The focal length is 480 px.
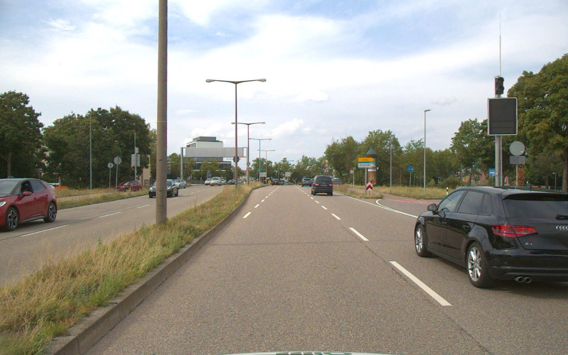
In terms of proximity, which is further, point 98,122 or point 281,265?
point 98,122

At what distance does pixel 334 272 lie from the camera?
769cm

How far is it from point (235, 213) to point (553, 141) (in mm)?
30615

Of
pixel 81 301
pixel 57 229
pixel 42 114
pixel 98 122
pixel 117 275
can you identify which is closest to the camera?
pixel 81 301

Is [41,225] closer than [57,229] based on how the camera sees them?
No

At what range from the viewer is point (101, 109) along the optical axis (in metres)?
75.4

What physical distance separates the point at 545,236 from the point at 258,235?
25.5 feet

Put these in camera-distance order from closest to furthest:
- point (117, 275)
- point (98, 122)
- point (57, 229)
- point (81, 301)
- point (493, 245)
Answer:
1. point (81, 301)
2. point (117, 275)
3. point (493, 245)
4. point (57, 229)
5. point (98, 122)

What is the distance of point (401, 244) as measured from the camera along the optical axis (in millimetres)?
10947

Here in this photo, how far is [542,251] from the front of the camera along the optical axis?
224 inches

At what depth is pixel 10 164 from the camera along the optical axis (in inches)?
2213

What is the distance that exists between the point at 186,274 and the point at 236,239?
4138 millimetres

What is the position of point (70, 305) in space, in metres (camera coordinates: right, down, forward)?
(-2.09, 1.19, 4.58)

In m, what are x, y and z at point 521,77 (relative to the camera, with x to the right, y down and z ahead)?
(20.92, -8.30, 42.97)

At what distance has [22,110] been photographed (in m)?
55.9

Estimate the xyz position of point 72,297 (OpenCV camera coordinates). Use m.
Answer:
(-2.14, 1.16, 4.71)

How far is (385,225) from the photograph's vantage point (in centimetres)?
1555

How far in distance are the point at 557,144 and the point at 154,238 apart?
39.0 m

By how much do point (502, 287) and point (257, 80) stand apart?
4043cm

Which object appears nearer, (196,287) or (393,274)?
(196,287)

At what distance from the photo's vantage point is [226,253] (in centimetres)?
941

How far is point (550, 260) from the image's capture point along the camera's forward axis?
5.65 metres

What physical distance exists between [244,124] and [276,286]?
74027 millimetres
